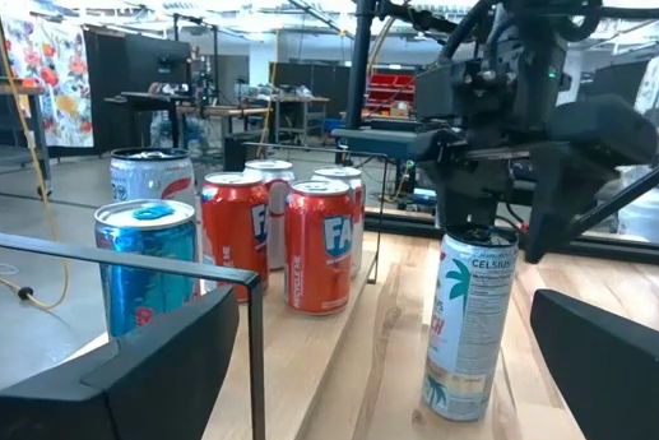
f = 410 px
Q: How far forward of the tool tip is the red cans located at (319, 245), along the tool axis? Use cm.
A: 24.9 cm
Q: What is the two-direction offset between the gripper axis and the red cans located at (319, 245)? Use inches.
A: left by 1.5 in, down by 3.2 in
